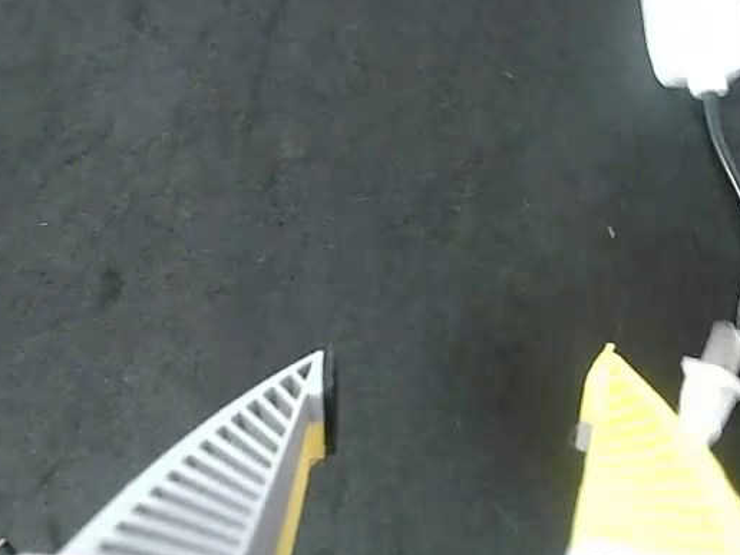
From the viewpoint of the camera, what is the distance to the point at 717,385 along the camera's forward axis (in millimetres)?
215

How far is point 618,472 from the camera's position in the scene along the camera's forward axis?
9.1cm

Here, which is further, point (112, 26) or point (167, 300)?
point (112, 26)

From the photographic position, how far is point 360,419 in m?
0.21

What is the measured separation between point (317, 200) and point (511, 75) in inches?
3.40

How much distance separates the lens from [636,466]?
0.301 ft

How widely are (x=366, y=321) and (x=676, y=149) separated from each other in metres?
0.13

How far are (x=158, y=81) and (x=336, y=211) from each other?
8.2cm

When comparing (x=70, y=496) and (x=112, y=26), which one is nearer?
(x=70, y=496)

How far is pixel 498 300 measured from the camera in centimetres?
22.4

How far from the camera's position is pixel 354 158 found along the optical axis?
0.23m

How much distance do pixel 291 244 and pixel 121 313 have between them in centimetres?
6.2

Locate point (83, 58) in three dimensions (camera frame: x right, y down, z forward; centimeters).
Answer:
(-10.5, -8.1, 23.9)

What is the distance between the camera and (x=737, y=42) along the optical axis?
8.99 inches

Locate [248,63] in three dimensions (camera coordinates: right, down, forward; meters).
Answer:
(-0.045, -0.079, 0.240)

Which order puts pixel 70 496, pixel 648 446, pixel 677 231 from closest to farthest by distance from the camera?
pixel 648 446, pixel 70 496, pixel 677 231

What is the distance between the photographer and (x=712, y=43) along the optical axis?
227mm

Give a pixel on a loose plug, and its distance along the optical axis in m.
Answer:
(712, 367), 0.218 m
